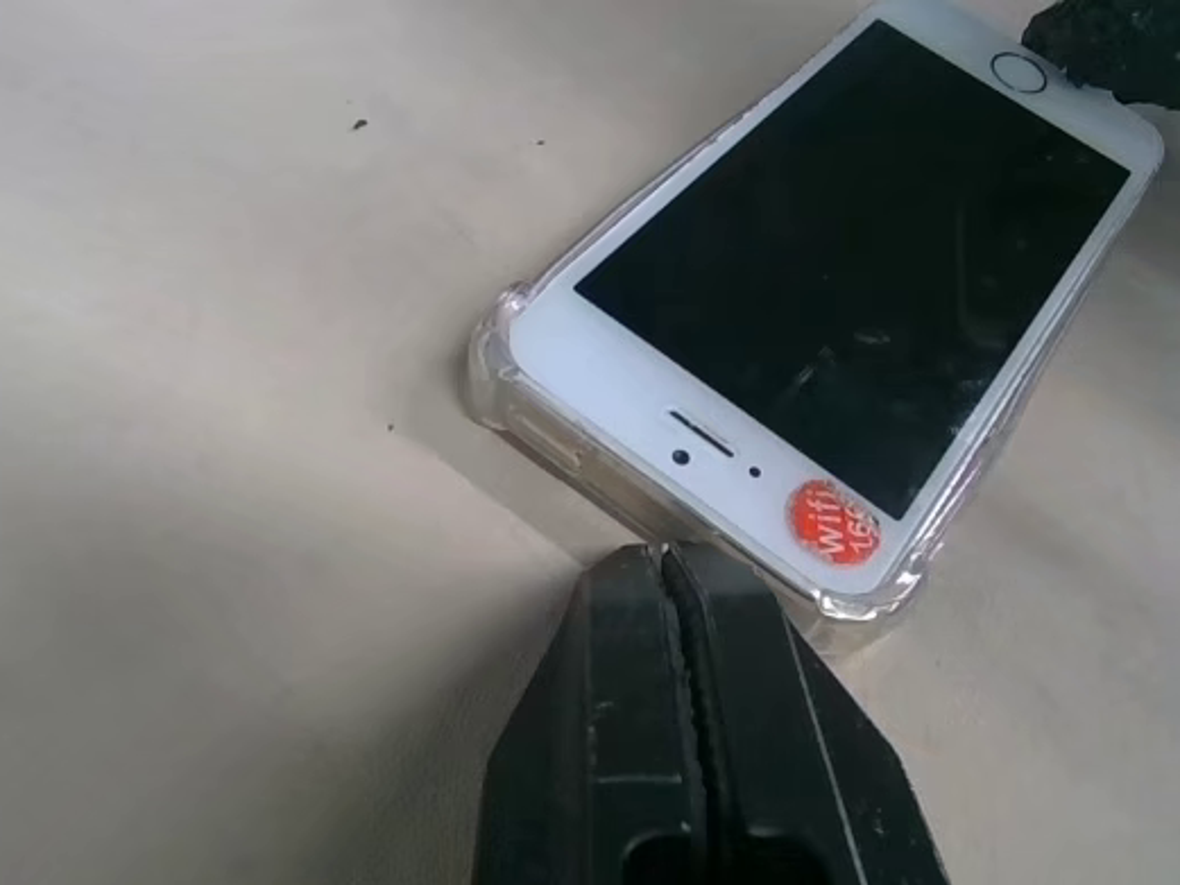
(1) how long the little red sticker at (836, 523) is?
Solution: 0.012m
